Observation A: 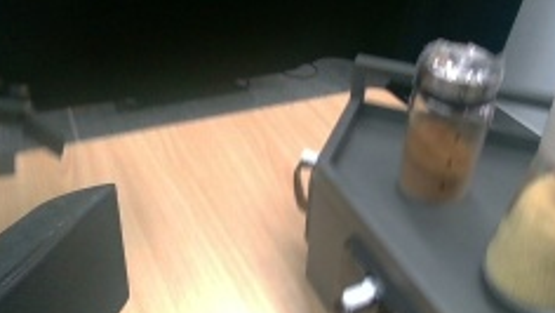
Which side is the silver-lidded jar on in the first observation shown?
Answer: right
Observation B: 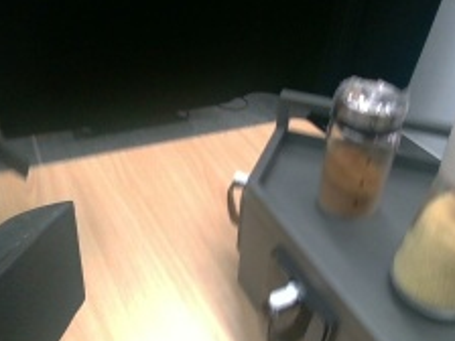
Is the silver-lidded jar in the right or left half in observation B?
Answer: right
